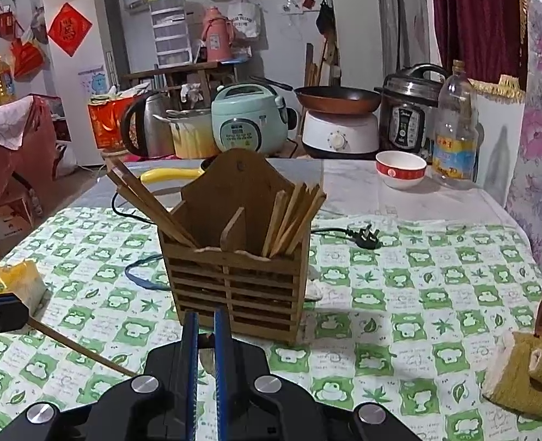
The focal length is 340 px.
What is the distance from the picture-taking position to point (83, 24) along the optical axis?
1838mm

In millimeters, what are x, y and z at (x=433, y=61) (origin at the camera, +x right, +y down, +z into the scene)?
(661, -609, 1098)

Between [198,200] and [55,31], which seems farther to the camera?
[55,31]

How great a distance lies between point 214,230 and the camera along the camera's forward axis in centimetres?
36.8

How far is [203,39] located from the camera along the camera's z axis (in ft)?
6.225

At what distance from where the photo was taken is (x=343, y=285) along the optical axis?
432 millimetres

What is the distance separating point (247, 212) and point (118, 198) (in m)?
0.488

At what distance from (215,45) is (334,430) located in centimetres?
217.1

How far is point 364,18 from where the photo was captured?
1.850m

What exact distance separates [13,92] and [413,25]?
2.574 metres

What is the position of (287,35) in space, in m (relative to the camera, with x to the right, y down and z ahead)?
(0.171, -1.305, 2.132)

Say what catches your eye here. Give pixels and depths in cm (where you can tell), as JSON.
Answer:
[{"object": "chopstick", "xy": [81, 349]}, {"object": "bowl", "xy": [400, 170], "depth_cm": 66.7}]

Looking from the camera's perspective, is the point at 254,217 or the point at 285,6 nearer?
the point at 254,217

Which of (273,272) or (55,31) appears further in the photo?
(55,31)

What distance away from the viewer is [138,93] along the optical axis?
178.6cm

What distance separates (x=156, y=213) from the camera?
301 mm

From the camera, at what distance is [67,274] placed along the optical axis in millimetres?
454

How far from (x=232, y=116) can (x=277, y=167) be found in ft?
0.619
